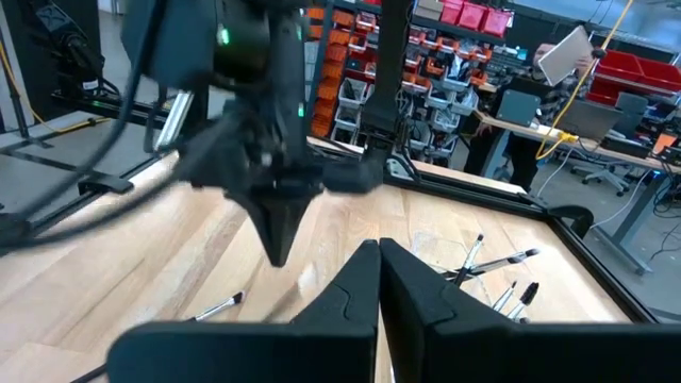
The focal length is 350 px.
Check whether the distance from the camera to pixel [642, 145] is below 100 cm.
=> No.
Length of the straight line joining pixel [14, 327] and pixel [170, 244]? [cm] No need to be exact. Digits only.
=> 14
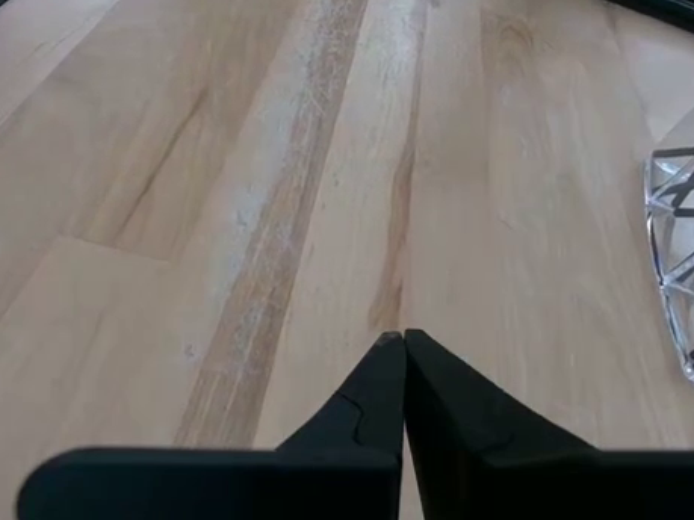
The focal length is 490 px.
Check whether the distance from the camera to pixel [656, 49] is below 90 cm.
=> Yes.
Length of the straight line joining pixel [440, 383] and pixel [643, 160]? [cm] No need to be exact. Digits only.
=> 34
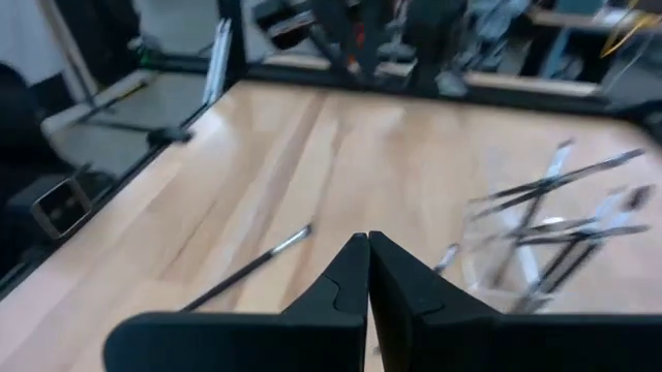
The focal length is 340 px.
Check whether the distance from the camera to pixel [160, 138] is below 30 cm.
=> No.
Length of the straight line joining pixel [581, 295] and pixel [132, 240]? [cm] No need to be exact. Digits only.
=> 42
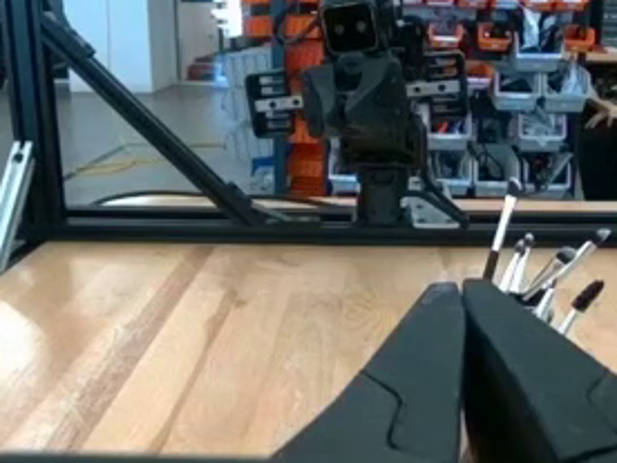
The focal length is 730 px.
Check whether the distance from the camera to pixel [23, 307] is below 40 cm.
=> No.
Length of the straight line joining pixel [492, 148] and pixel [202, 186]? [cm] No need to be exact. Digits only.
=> 157
